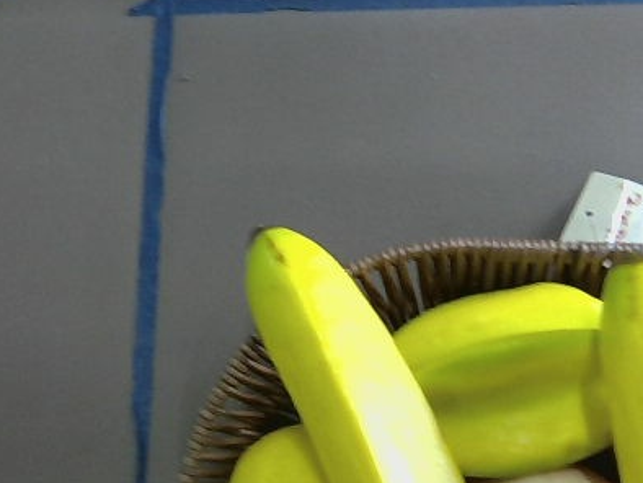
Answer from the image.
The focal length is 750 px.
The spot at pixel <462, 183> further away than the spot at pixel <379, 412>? Yes.
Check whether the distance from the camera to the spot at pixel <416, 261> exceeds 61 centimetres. No.
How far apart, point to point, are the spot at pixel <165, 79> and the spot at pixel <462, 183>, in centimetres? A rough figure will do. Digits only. 15
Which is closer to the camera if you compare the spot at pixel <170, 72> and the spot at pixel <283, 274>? spot at pixel <283, 274>
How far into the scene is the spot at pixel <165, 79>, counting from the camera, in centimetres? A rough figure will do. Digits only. 36
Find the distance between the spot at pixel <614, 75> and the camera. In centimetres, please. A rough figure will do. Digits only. 35
